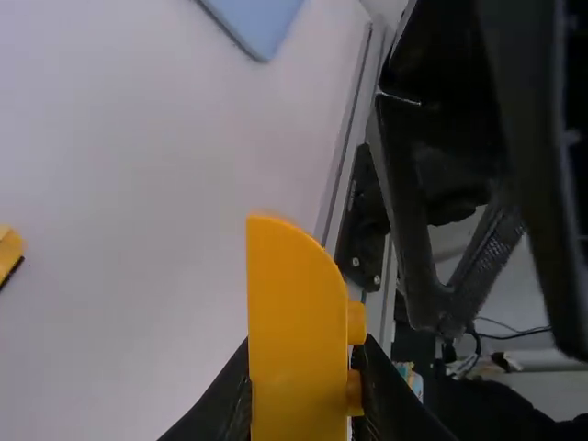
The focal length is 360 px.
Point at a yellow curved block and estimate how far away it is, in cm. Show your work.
Location: (305, 321)
Edges: (249, 329), (365, 326)
Span in pixels = √((365 - 249)² + (329 - 326)²) = 116 px
Physical span ≈ 2.3 cm
Distance = focal length × physical span / span in pixels = 360 × 2.3 / 116 = 7.1 cm
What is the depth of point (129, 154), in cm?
29.2
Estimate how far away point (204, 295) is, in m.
0.306
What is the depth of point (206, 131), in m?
0.359
